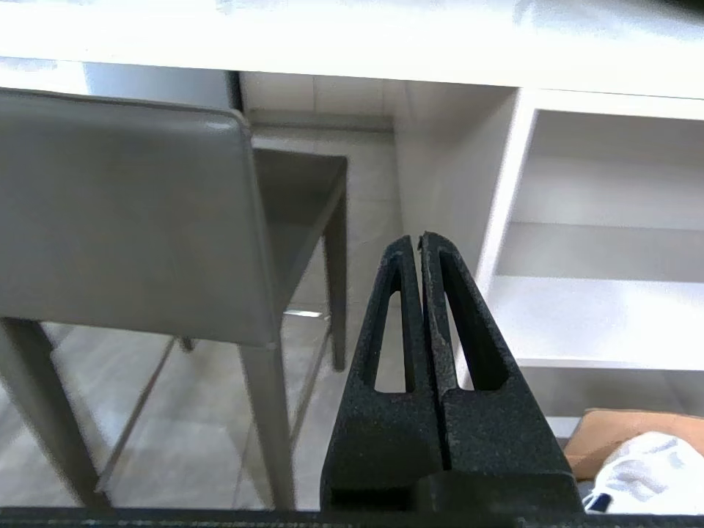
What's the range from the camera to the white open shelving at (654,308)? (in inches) roughly 25.6 inches
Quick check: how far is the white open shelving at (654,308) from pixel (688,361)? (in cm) roughly 9.7 centimetres
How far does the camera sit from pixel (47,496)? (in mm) roughly 894 millimetres
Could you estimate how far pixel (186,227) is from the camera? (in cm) roughly 42.1 centimetres
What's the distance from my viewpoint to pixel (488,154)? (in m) roughly 0.464 metres
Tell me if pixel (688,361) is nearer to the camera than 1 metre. yep
